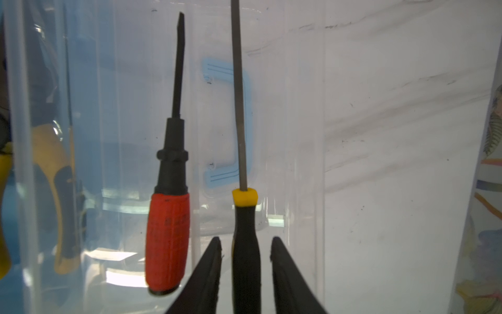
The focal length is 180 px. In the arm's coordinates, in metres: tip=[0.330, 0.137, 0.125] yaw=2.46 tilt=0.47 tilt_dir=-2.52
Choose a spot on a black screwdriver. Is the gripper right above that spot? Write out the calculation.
Black screwdriver: at (246, 217)
Where the gripper would land: (242, 249)
Error right in the picture ≈ 0.001 m
Error up in the picture ≈ 0.019 m
Picture right, in the arm's axes = (cos(yaw), sin(yaw)) = (cos(2.46), sin(2.46)) = (-0.777, 0.630)
Picture up, in the arm's axes = (-sin(yaw), cos(yaw)) = (-0.630, -0.777)
Move = error right × picture right + error up × picture up = 0.001 × (-0.777, 0.630) + 0.019 × (-0.630, -0.777) = (-0.013, -0.014) m
New position = tip + move = (0.330, 0.137) + (-0.013, -0.014) = (0.317, 0.123) m
Length of the move = √((-0.013)² + (-0.014)²) = 0.019 m
Lined up (within 0.02 m)? 0.019 < 0.02, so yes
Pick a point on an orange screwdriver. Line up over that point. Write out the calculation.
Orange screwdriver: at (166, 236)
Where the gripper would land: (242, 249)
Error right in the picture ≈ -0.035 m
Error up in the picture ≈ 0.014 m
Picture right, in the arm's axes = (cos(yaw), sin(yaw)) = (cos(2.46), sin(2.46)) = (-0.777, 0.630)
Picture up, in the arm's axes = (-sin(yaw), cos(yaw)) = (-0.630, -0.777)
Move = error right × picture right + error up × picture up = -0.035 × (-0.777, 0.630) + 0.014 × (-0.630, -0.777) = (0.018, -0.033) m
New position = tip + move = (0.330, 0.137) + (0.018, -0.033) = (0.348, 0.104) m
Length of the move = √(0.018² + (-0.033)²) = 0.038 m
Lined up before moving (within 0.02 m)? 0.038 ≥ 0.02, so no
